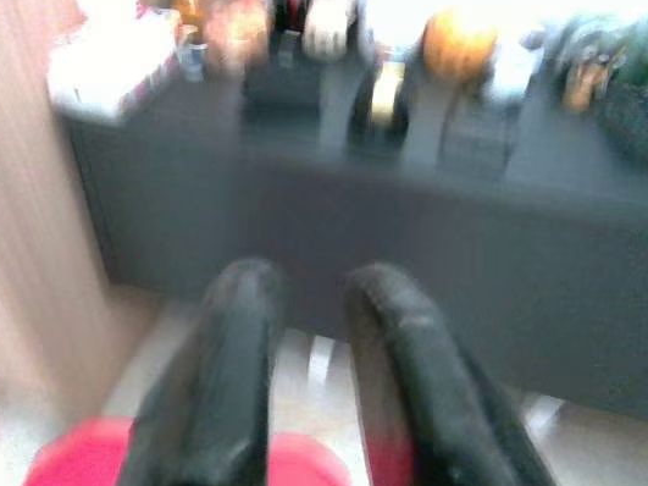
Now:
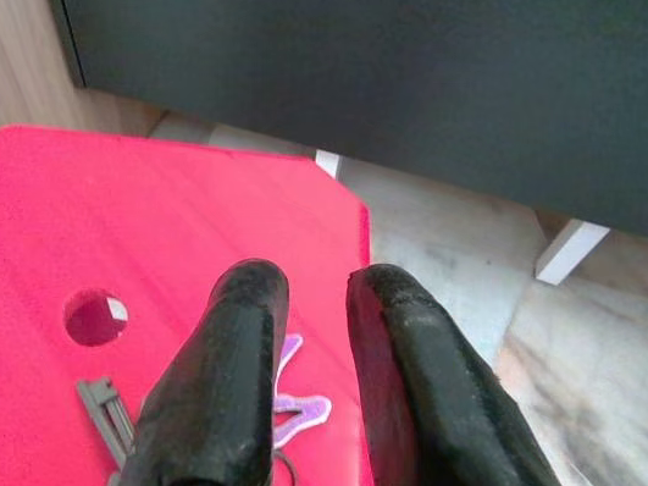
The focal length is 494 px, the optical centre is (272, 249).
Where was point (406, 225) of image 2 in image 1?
hidden
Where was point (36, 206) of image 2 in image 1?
[114, 482]
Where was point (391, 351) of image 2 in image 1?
on the gripper
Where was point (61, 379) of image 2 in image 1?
out of view
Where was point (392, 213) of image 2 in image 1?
hidden
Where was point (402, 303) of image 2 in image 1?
on the gripper
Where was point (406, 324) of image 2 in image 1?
on the gripper
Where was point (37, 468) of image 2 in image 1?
out of view
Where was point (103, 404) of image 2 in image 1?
out of view
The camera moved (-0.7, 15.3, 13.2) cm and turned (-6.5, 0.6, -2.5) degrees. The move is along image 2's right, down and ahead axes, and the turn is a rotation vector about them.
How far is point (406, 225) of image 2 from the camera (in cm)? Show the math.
In image 1: hidden, so can't triangulate
Estimated depth ≈ 84.4 cm
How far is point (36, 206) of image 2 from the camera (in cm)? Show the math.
In image 1: (114, 482)
Lens distortion: small
Without the rotation = (114, 482) rotated by (6.5, -0.6, 2.5) degrees = (107, 411)
Shift in y = 411 - 206 = 205 px
Pixels from centre = 411 - 249 = 162 px
Depth = (focal length * move down - pixels from centre * move ahead) / shift = (494 * 15.3 - 162 * 13.2) / 205 = (7558.2 - 2138.4) / 205 = 5419.8 / 205 = 26.4 cm
